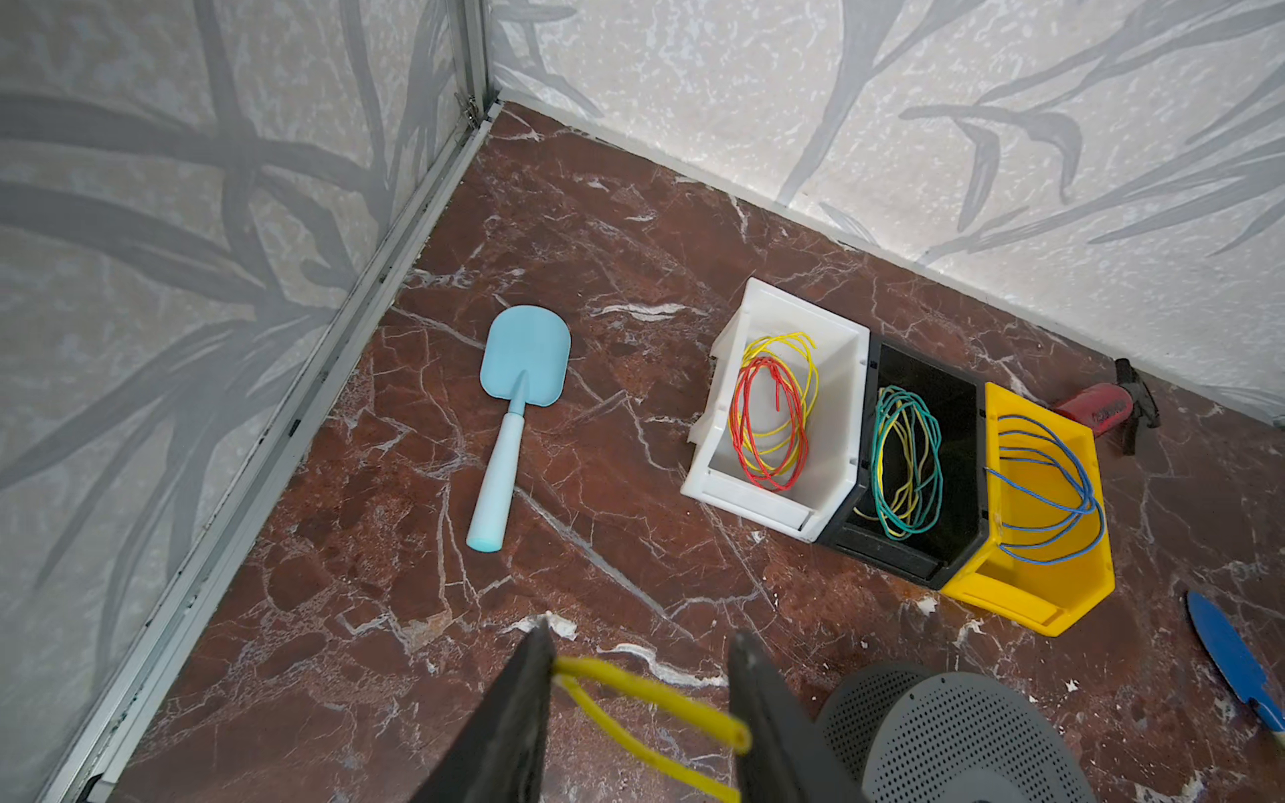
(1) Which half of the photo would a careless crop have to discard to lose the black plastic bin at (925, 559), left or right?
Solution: right
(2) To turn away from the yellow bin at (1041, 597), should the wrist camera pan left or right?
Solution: left
